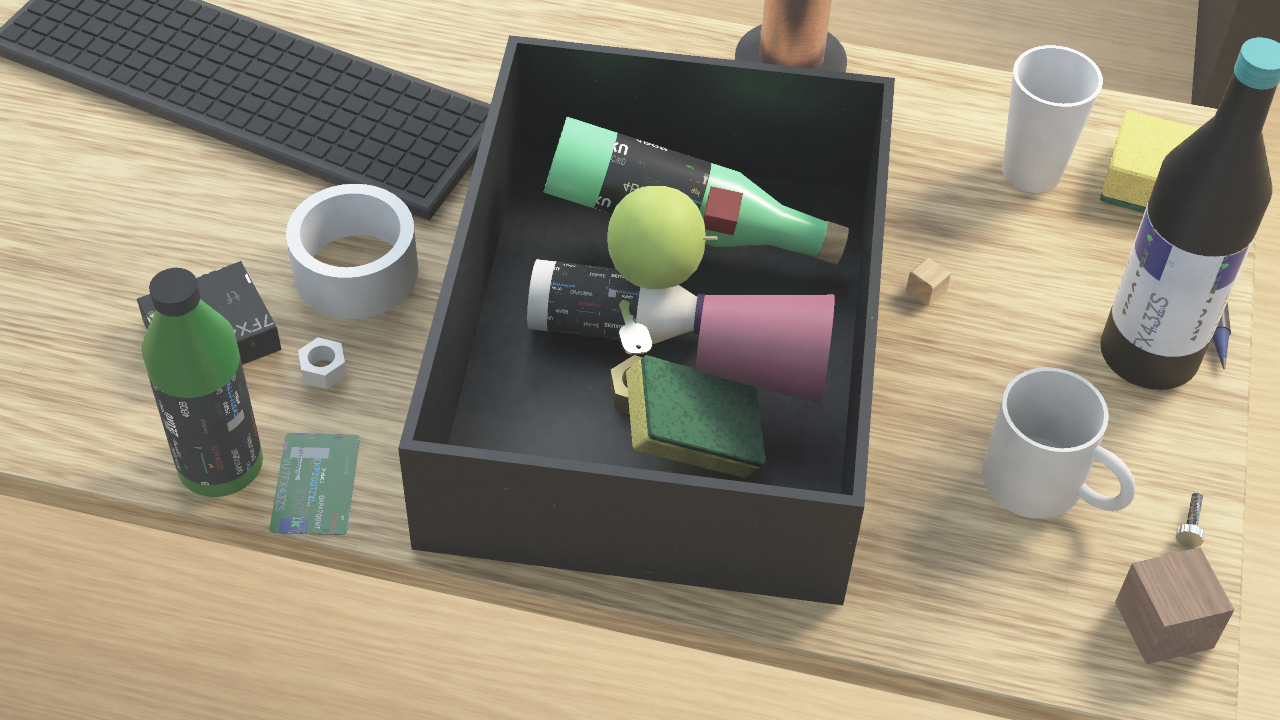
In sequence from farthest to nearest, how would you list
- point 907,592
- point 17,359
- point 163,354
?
point 17,359
point 907,592
point 163,354

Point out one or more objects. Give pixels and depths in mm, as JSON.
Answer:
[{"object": "cup", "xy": [768, 341], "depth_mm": 1273}]

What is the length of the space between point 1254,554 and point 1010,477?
1049mm

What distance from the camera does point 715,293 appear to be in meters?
1.424

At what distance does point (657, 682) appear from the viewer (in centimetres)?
207.7

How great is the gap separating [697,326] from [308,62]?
43.8 centimetres

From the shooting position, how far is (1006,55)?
9.008ft

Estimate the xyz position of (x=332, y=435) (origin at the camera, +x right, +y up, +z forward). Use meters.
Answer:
(-0.223, -0.055, 1.333)

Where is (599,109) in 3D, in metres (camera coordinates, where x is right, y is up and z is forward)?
(-0.032, 0.200, 1.467)

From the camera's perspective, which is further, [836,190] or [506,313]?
[836,190]

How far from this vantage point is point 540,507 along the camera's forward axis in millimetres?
1212

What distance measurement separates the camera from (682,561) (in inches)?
48.83

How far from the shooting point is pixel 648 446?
1261mm

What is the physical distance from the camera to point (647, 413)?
4.131ft

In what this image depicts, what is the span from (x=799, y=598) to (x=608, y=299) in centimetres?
26.5

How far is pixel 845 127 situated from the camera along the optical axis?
4.746 ft

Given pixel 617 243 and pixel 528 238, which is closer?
pixel 617 243

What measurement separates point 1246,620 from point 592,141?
1.171 meters
